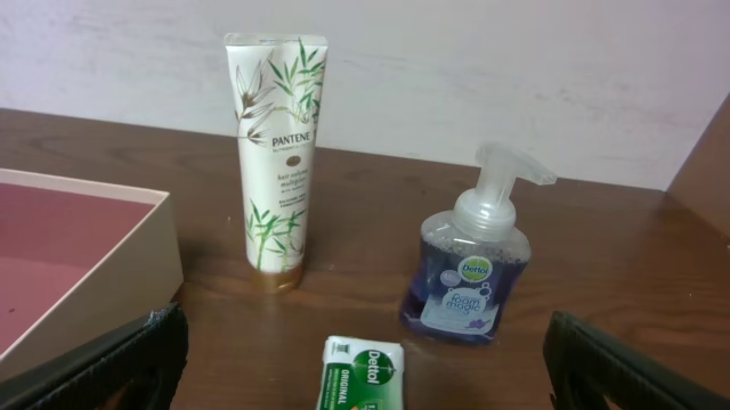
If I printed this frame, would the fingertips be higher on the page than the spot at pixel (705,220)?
no
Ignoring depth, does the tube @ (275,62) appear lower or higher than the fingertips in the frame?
higher
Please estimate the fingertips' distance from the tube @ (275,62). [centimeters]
20.1 cm
